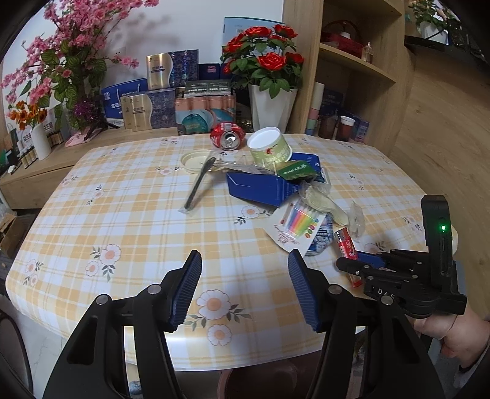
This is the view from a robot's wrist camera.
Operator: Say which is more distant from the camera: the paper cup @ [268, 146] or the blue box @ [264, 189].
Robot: the paper cup
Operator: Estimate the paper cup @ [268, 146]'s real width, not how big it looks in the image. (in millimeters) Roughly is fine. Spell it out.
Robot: seventy-one millimetres
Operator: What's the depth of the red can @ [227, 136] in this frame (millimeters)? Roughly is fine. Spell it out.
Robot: four hundred fifty-nine millimetres
